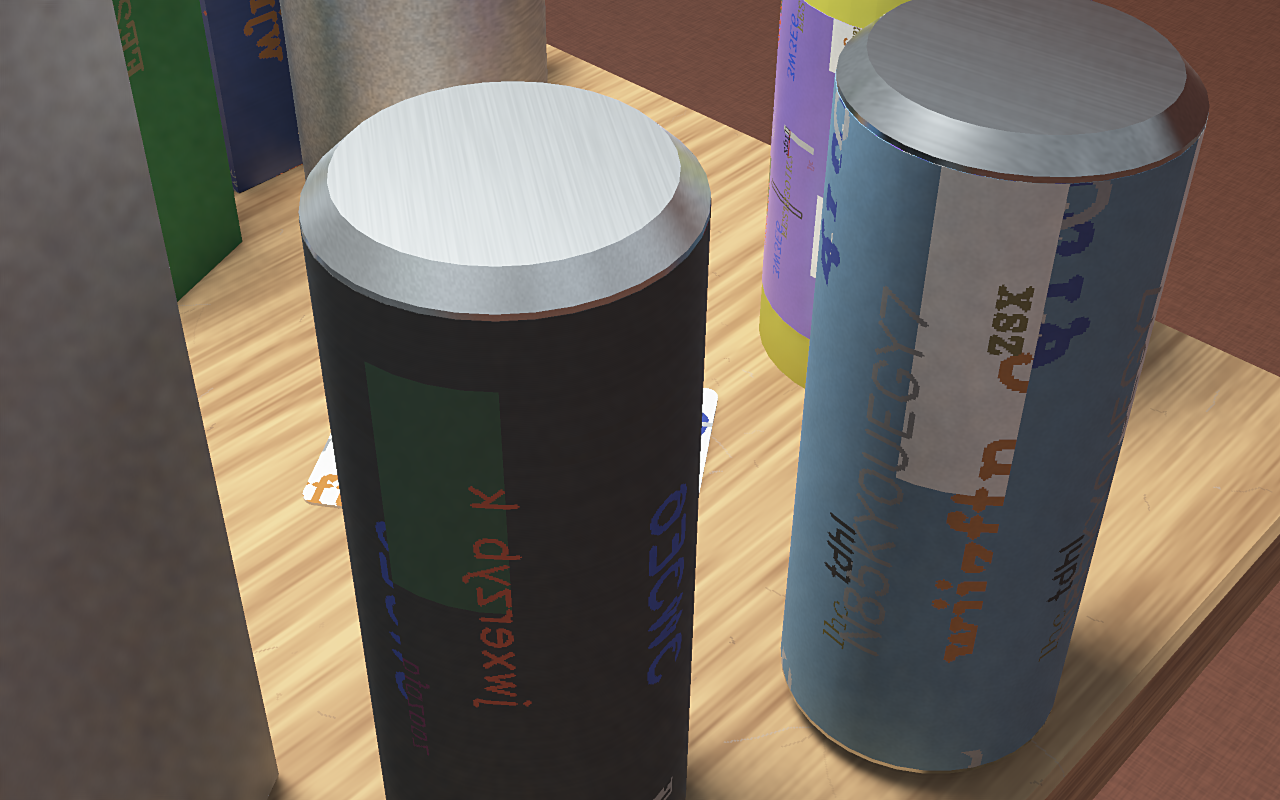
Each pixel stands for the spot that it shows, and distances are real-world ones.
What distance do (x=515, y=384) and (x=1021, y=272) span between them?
0.07 m

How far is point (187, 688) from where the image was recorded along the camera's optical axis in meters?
0.25

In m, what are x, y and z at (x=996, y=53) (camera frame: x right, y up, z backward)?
(0.051, 0.050, -0.230)

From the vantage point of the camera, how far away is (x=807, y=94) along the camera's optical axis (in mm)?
340

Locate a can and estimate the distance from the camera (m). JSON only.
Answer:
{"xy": [974, 361], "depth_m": 0.232}

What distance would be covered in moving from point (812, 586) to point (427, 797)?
7.6 centimetres

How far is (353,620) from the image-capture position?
12.79 inches

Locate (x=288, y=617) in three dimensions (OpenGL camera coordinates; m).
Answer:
(-0.071, -0.044, -0.325)

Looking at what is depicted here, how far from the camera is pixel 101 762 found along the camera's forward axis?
22.4 centimetres

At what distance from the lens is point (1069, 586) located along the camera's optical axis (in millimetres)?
271

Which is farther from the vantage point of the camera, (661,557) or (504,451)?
(661,557)

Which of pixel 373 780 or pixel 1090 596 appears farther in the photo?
pixel 1090 596

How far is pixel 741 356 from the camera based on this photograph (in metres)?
0.39

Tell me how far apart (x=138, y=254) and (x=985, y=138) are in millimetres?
114

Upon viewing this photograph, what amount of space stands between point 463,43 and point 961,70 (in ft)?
0.63

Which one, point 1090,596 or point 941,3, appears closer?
point 941,3

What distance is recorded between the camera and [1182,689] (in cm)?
34.5

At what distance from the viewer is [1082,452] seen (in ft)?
0.81
